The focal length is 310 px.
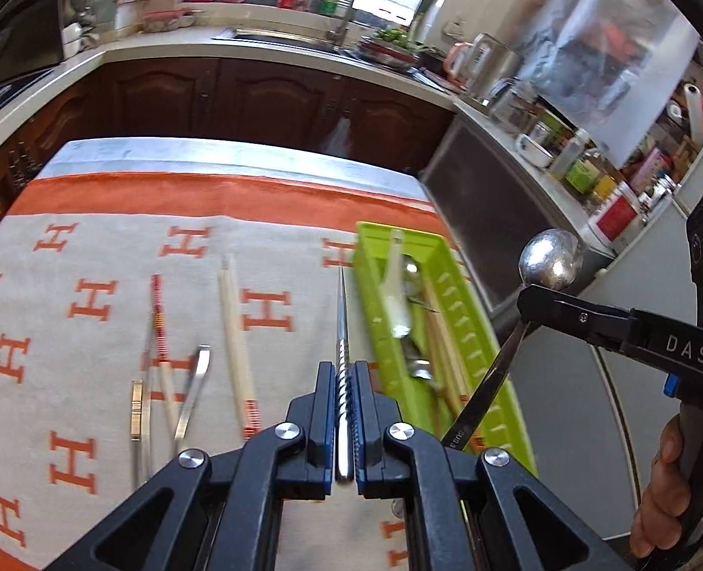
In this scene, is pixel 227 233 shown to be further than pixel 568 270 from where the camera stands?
Yes

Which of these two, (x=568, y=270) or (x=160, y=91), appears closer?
(x=568, y=270)

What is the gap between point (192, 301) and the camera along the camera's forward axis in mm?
249

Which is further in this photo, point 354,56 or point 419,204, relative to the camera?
point 354,56

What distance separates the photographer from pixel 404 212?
1.487 feet

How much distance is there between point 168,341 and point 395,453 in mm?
220

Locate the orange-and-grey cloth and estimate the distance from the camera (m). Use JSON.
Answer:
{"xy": [88, 354], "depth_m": 0.180}

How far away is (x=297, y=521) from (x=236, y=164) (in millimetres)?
434

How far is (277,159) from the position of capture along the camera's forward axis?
44.1cm

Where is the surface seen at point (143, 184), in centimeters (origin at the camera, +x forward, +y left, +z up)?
(31.2, 26.3, 13.2)

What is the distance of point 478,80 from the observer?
0.845 meters

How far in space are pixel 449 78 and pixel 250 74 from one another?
2.670 ft

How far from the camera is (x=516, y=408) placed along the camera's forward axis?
242 mm

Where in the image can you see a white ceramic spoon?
(395,300)

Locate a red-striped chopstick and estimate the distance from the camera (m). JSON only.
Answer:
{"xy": [157, 315], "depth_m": 0.228}

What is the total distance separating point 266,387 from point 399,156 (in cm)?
96.9

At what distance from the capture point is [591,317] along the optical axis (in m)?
0.112

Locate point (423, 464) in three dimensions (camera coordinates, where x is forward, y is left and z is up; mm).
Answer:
(63, -18, -43)

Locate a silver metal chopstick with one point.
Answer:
[342, 315]

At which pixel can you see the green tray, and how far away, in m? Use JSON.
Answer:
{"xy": [478, 325], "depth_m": 0.300}

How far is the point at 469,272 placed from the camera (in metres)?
0.801

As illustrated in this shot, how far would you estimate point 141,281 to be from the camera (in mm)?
240
